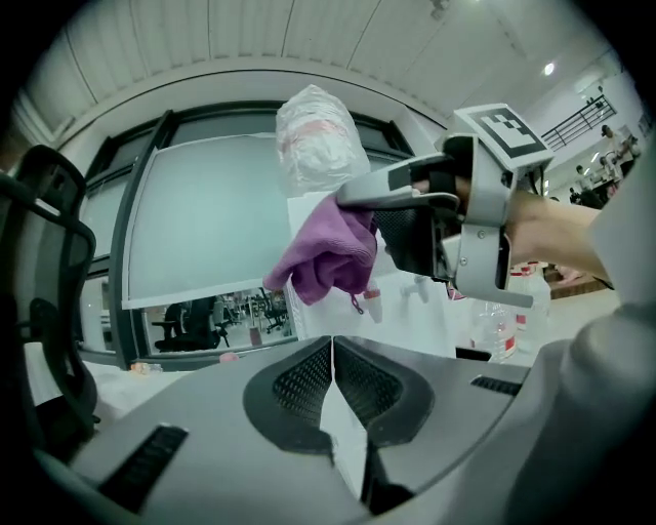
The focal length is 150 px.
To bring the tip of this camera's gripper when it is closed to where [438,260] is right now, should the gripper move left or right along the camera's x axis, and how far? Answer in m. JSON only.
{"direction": "right", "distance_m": 0.092}

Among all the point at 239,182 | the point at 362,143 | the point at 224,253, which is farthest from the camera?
the point at 362,143

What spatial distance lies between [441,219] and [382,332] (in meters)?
0.21

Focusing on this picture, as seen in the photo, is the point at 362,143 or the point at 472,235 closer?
the point at 472,235

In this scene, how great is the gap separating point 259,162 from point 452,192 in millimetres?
1225

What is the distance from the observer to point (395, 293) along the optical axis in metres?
0.27

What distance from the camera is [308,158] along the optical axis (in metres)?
0.30

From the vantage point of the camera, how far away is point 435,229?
124mm

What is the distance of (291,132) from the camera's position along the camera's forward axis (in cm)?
33.6

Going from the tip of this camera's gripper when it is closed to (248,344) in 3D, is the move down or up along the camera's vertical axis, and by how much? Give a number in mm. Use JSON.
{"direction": "down", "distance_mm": 541}

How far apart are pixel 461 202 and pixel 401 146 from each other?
2.10 m

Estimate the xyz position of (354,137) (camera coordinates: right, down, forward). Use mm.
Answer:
(66, -344, 360)

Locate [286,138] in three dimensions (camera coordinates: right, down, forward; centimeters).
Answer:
(-11.8, -33.1, 34.4)

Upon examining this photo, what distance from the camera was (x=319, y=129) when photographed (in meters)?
0.32

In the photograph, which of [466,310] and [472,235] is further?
[466,310]

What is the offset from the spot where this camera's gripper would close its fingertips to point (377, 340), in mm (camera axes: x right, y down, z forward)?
(73, 82, 130)

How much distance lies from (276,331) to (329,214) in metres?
1.02

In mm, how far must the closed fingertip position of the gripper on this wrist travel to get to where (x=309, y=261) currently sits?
67

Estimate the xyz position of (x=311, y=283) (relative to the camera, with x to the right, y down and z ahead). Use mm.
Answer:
(-19, 22, 150)

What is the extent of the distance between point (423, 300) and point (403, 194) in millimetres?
212

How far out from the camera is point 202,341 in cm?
102.2

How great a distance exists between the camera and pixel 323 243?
0.419 feet

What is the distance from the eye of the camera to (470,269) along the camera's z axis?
0.08m

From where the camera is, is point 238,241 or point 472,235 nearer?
point 472,235

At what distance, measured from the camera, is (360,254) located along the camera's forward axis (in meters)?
0.13

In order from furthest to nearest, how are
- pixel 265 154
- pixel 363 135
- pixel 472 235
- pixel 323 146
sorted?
pixel 363 135 → pixel 265 154 → pixel 323 146 → pixel 472 235

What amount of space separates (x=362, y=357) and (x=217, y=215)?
1.04 metres
